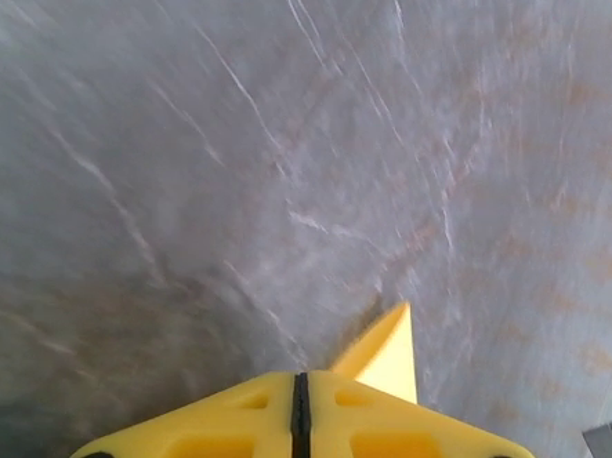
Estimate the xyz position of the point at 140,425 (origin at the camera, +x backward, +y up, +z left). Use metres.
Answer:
(-0.073, -0.026, 0.022)

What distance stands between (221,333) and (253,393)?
0.012 meters

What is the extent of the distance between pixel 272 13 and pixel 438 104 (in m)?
0.069

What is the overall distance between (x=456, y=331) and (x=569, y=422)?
0.308 metres

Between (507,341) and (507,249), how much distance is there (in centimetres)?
4.6

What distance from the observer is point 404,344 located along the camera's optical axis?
0.139m

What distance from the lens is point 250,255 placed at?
0.301 ft

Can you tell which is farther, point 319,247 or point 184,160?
point 319,247

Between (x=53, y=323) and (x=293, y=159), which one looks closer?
(x=53, y=323)

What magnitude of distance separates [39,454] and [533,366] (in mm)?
272

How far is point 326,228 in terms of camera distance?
0.109m

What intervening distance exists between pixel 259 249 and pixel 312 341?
0.029 meters

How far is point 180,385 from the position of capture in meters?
0.084

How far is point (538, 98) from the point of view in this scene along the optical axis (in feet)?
0.721

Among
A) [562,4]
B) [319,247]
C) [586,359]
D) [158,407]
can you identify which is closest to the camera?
[158,407]

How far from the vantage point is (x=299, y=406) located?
7.8cm

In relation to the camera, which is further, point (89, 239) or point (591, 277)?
point (591, 277)

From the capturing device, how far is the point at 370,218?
4.83 inches

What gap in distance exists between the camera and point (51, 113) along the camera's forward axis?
60mm

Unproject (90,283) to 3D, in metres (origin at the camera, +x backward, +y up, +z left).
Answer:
(-0.068, -0.007, 0.027)

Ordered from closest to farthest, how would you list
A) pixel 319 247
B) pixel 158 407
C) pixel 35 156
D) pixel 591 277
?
pixel 35 156, pixel 158 407, pixel 319 247, pixel 591 277

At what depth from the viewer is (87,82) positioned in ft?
0.205

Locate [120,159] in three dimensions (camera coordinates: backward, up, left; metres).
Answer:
(-0.068, 0.009, 0.024)
